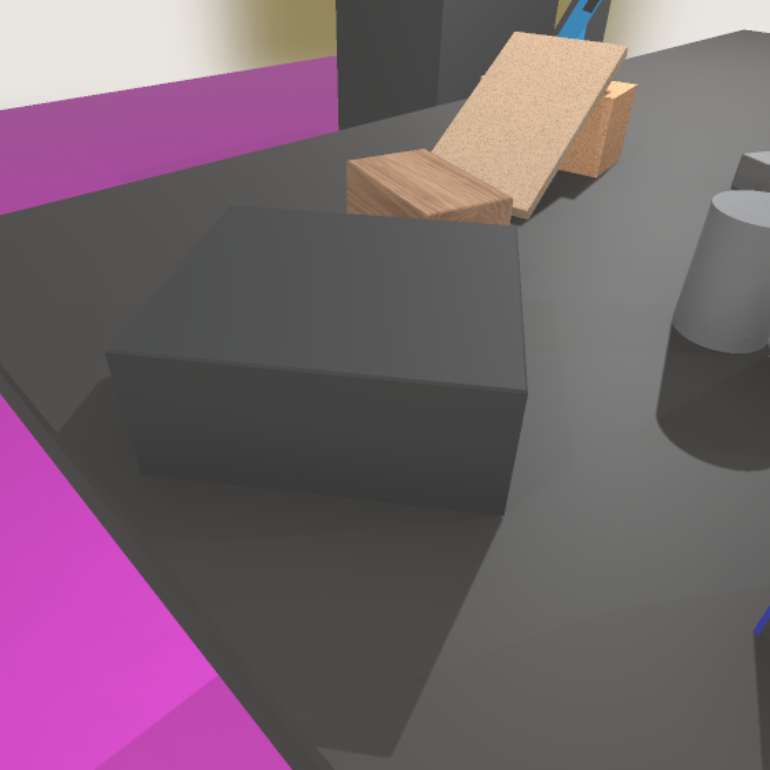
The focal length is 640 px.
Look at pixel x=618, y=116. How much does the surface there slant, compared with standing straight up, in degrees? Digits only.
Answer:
1
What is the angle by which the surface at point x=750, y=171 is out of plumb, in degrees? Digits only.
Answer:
0
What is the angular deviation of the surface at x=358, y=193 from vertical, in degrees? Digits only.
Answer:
0
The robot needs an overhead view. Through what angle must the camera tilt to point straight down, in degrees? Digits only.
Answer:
52
